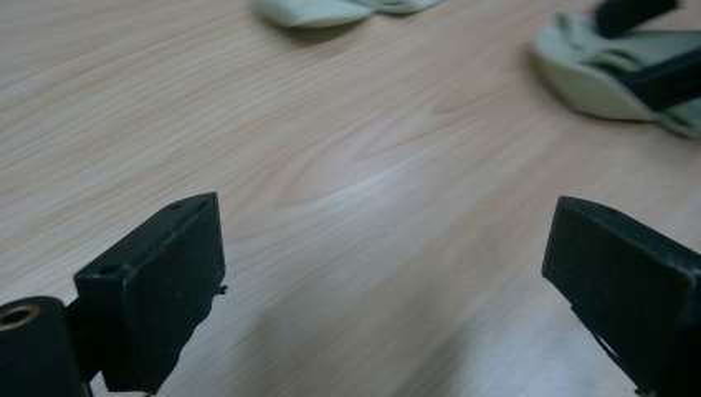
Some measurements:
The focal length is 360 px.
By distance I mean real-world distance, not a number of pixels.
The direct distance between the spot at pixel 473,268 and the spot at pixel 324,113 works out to 9.4 cm.
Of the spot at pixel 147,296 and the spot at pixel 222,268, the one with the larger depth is the spot at pixel 222,268.
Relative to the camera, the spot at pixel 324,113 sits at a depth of 16.8 cm.
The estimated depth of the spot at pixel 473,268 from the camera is 12.9 cm.
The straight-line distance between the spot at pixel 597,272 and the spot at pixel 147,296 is 9.1 cm.
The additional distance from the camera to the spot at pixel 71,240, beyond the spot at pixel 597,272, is 4.6 cm.
